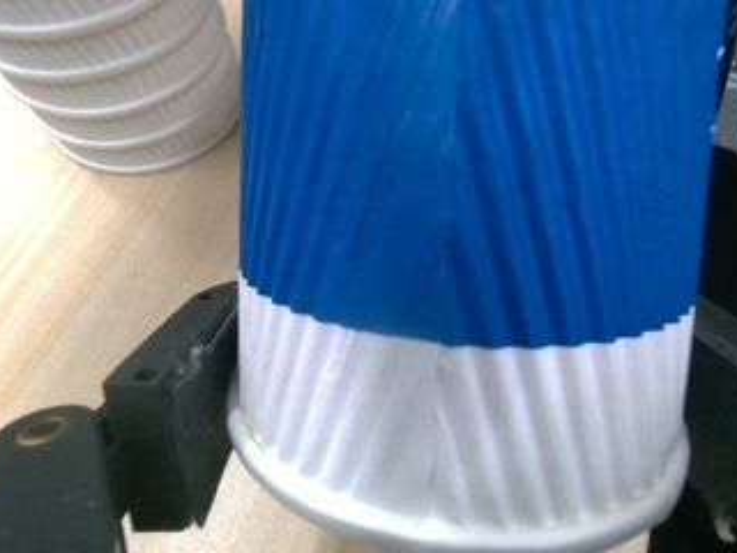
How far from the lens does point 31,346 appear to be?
0.545 feet

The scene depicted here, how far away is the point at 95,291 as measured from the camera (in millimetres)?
174

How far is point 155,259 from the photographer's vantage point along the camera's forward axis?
0.180m

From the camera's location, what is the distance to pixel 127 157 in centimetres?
18.7

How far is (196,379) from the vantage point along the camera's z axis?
2.88 inches

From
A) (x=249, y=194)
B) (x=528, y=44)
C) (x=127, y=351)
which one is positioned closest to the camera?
(x=528, y=44)

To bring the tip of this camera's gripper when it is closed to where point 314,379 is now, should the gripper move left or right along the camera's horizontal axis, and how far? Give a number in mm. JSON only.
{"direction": "left", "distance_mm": 21}

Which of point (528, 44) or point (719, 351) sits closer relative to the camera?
point (528, 44)

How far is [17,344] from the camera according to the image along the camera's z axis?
0.167 meters

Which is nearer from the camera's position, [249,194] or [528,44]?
[528,44]

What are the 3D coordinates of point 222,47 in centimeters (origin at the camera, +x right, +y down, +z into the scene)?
(-5.3, -8.4, 18.4)

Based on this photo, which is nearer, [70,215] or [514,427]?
[514,427]

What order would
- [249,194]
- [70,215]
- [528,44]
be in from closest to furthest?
[528,44], [249,194], [70,215]

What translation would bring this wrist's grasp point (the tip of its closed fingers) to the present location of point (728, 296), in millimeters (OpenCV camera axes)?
(159, 2, 119)

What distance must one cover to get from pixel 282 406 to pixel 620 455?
0.042 metres

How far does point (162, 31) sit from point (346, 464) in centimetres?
14.8

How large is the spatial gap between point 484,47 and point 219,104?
0.554 ft

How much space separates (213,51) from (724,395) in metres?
0.181

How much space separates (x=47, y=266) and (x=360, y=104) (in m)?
0.171

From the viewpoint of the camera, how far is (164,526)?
0.232 ft

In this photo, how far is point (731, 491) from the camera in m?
0.066

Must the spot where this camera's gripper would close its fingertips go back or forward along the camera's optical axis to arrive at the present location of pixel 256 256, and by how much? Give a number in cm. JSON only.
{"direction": "back", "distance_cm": 4.8}

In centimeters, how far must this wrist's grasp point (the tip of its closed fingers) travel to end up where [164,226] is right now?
11.7

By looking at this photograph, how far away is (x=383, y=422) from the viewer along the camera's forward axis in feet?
0.186

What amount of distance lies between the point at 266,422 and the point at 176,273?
12.3 centimetres

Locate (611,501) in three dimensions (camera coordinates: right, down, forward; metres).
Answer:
(0.030, 0.028, 0.060)

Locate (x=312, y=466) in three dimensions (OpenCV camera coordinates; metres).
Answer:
(-0.007, 0.024, 0.063)
